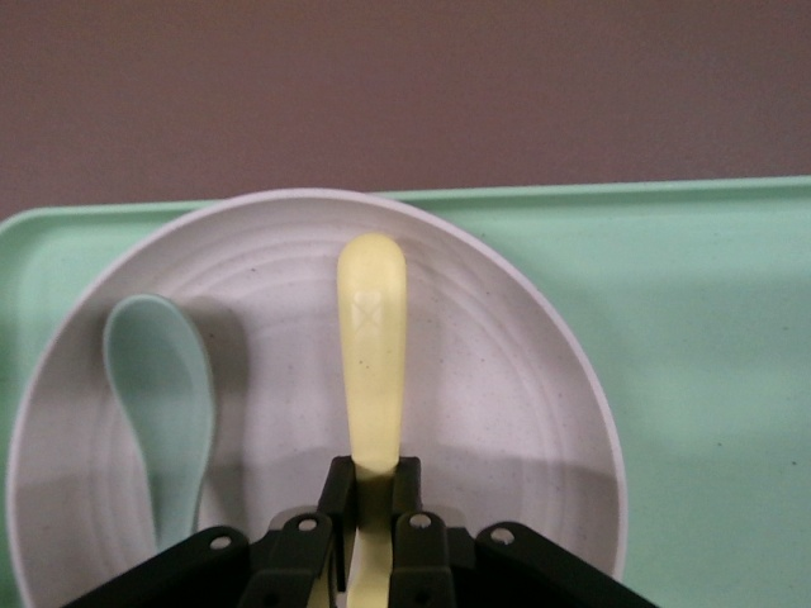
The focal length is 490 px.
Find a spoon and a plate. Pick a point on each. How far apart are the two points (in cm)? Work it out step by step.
Spoon: at (156, 360), depth: about 16.7 cm
Plate: at (508, 424), depth: about 17.2 cm
Gap in the image plane: about 12.4 cm
Depth gap = 17.2 - 16.7 = 0.5 cm
Distance = sqrt(gap in the image plane^2 + depth gap^2) = sqrt(12.4^2 + 0.5^2) = 12.4 cm
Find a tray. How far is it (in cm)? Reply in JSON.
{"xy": [677, 279], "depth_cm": 17.1}
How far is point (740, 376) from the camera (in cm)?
16.9
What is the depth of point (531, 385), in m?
0.17
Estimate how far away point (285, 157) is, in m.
0.19
